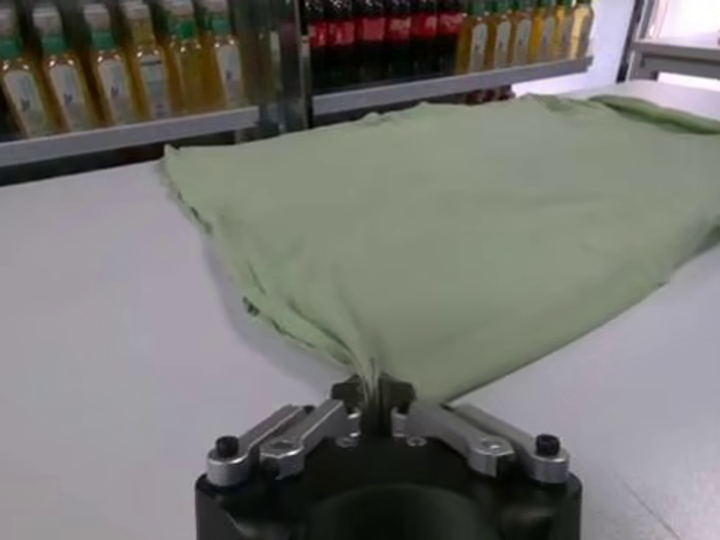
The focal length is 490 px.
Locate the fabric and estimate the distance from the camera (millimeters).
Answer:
(489, 220), 365 millimeters

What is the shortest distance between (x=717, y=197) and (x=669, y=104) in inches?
14.56

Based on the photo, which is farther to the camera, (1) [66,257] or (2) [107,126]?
(2) [107,126]

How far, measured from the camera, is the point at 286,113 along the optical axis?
93.5cm

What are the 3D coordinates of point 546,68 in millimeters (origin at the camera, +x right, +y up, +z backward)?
(497, 538, -1315)

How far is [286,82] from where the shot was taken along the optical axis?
35.77 inches

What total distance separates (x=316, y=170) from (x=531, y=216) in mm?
203

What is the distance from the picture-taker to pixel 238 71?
957mm

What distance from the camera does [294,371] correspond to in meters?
0.245

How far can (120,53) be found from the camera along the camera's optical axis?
85.7cm

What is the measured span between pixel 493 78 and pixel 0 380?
49.48 inches

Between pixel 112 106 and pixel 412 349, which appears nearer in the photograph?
pixel 412 349

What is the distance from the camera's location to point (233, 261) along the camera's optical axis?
32.0cm

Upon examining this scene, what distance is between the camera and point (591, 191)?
0.411m

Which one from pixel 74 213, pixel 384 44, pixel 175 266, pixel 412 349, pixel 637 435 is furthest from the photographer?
pixel 384 44

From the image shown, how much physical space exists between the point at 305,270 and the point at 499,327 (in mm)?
123

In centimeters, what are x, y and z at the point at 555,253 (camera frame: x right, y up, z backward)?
(12.7, 1.1, -32.2)

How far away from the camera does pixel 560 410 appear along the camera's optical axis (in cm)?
21.5
